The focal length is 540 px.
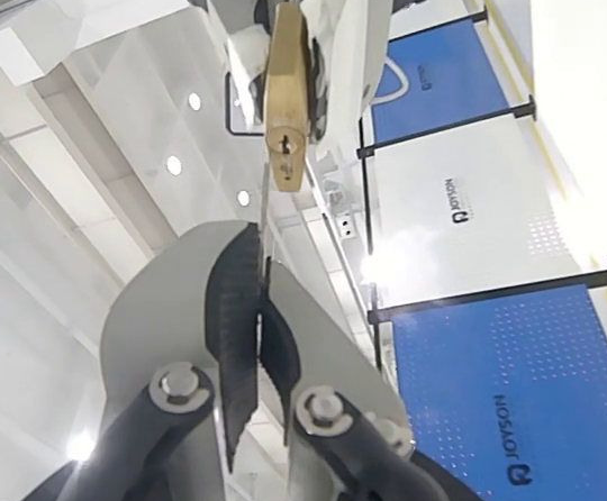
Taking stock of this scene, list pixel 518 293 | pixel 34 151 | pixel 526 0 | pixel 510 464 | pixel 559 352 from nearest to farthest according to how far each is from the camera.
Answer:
pixel 510 464 → pixel 559 352 → pixel 518 293 → pixel 526 0 → pixel 34 151

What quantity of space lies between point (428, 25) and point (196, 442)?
4.861m

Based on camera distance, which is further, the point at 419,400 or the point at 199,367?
the point at 419,400

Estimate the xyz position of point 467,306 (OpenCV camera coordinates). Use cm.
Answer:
(78.4, 26.8, 262.7)

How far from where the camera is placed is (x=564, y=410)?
2.179m

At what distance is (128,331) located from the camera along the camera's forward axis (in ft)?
0.318

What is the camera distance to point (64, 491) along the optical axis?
7.3cm

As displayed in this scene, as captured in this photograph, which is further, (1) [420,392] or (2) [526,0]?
(2) [526,0]

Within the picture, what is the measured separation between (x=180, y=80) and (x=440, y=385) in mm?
4419

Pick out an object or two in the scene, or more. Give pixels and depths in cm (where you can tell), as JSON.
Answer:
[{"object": "key", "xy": [265, 225]}, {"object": "brass lock", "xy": [286, 96], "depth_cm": 14.7}]

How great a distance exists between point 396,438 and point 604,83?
0.501 metres

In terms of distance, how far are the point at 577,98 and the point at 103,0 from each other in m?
3.621

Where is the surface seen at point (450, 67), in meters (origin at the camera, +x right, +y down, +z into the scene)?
(1.056, -1.316, 3.973)

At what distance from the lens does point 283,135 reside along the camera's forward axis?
15.3 centimetres

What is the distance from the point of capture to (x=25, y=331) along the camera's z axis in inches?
130.79

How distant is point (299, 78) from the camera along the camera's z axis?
14.5cm

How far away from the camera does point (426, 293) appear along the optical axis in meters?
2.754

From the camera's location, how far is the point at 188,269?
109 millimetres
